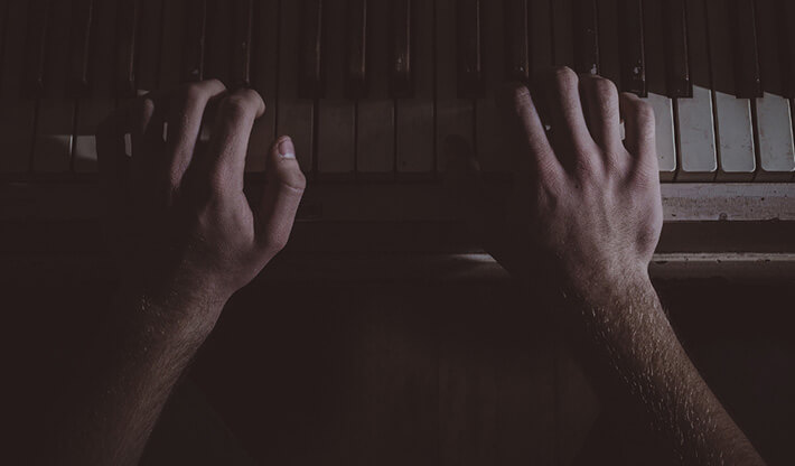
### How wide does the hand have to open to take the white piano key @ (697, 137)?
0.7 inches wide.

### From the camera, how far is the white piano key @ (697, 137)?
It's roughly 18.0 inches from the lens.

